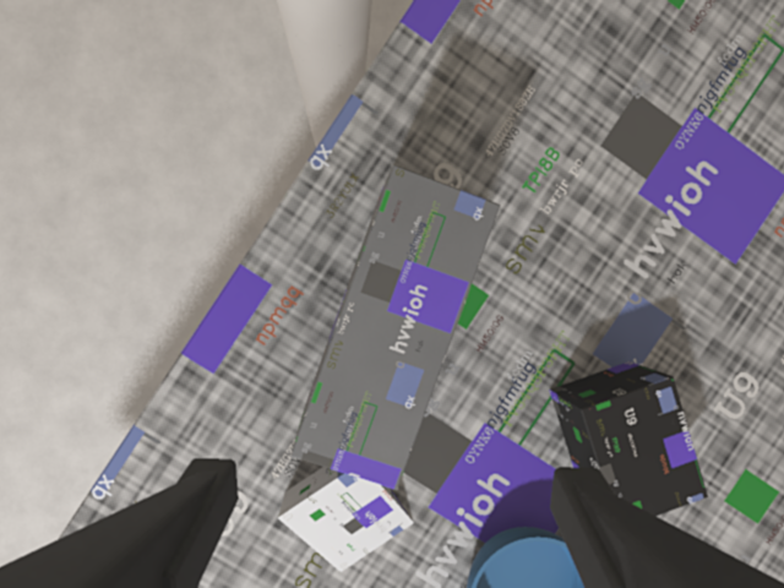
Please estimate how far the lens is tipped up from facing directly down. 6°.
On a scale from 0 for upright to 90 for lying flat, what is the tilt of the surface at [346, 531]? 63°.
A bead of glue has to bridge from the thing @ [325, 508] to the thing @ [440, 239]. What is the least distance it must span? 1.5 cm.
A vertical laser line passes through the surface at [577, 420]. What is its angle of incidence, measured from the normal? 90°.
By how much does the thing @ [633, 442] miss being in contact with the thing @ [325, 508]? 13.0 cm.
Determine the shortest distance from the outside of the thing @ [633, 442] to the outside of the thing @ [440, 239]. 10.9 cm.
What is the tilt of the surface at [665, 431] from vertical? 90°.
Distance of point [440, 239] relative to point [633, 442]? 19.8 cm.
